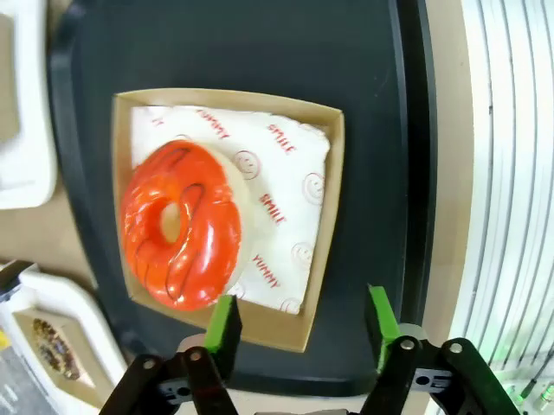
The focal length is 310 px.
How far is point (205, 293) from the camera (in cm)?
15.3
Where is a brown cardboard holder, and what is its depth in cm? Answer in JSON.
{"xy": [270, 328], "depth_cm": 20.6}
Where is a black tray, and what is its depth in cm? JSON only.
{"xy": [335, 54], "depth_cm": 16.1}
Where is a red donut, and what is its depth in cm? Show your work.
Location: (185, 272)
Edge pixels: (181, 140), (181, 309)
Size in pixels = 309 − 140 = 169 px
Physical size ≈ 8.9 cm
Distance from the camera = focal length × physical size ÷ size in pixels = 310 × 8.9 ÷ 169 = 16.3 cm
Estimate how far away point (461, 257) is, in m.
0.181
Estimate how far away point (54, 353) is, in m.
0.291
